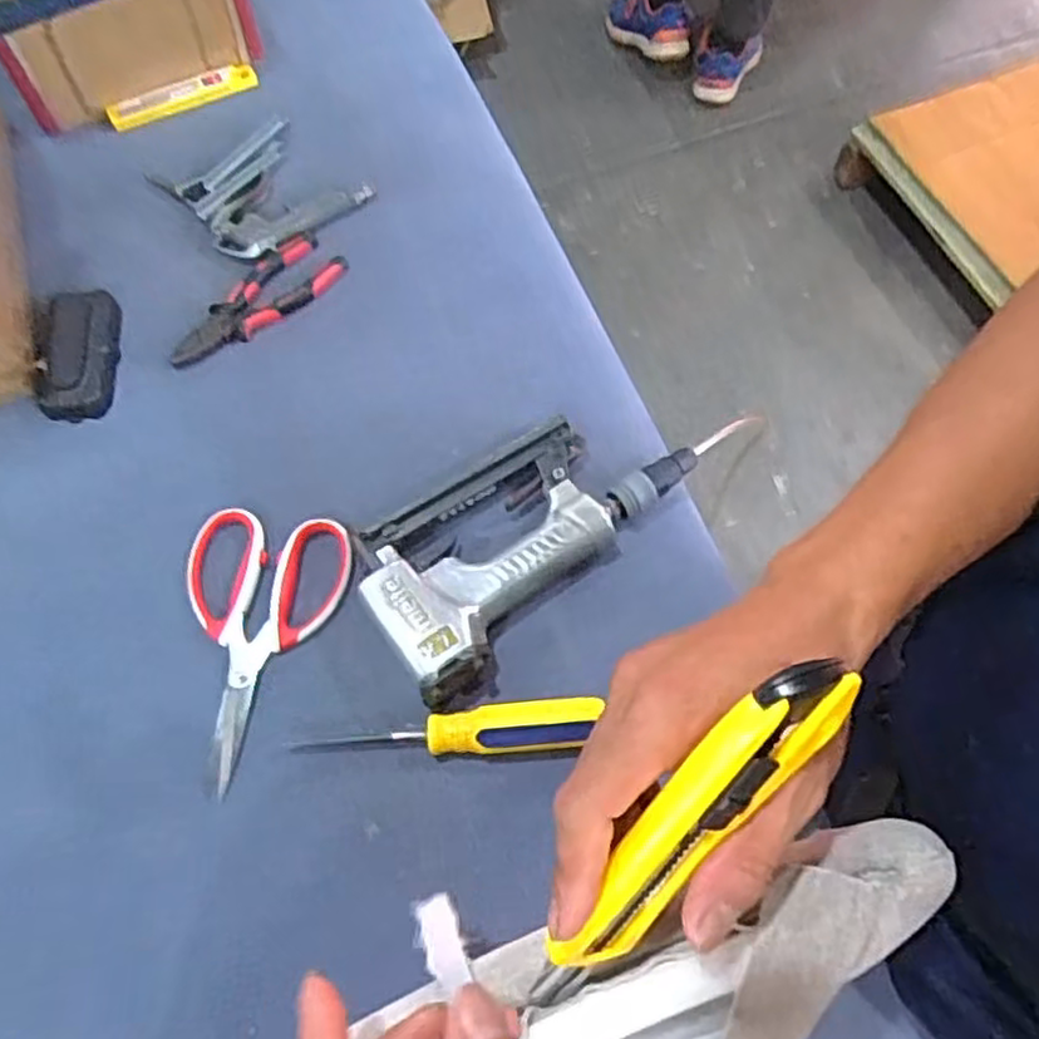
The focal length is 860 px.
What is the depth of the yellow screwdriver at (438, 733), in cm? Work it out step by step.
Edge pixels: (289, 748), (596, 721)
Actual size parallel to the image plane ≈ 19.3 cm
Size in pixels = √((596 - 289)² + (748 - 721)²) = 308 px
Distance = focal length · actual size / size in pixels = 860 · 19.3 / 308 = 53.9 cm
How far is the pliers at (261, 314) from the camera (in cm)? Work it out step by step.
Edge pixels: (171, 365), (343, 256)
Actual size parallel to the image plane ≈ 16.2 cm
Size in pixels = √((343 - 171)² + (365 - 256)²) = 204 px
Distance = focal length · actual size / size in pixels = 860 · 16.2 / 204 = 68.3 cm
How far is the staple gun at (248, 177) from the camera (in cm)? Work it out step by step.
Edge pixels: (149, 179), (375, 194)
Actual size parallel to the image plane ≈ 19.4 cm
Size in pixels = √((375 - 149)² + (194 - 179)²) = 226 px
Distance = focal length · actual size / size in pixels = 860 · 19.4 / 226 = 73.8 cm
